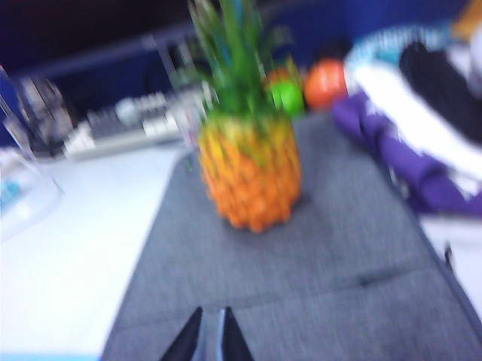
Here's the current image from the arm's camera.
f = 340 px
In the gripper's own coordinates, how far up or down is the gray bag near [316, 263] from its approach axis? For the arm to point straight at the gray bag near [316, 263], its up/down shift in the tool frame is 13.6 cm down.
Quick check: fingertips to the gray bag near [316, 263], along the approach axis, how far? Something like 15.4 cm.
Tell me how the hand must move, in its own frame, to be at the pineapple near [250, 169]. It's 0.9 cm to the right, 7.1 cm down and 20.4 cm forward in the gripper's frame.
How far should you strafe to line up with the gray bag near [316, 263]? I'd say 6.8 cm to the right.
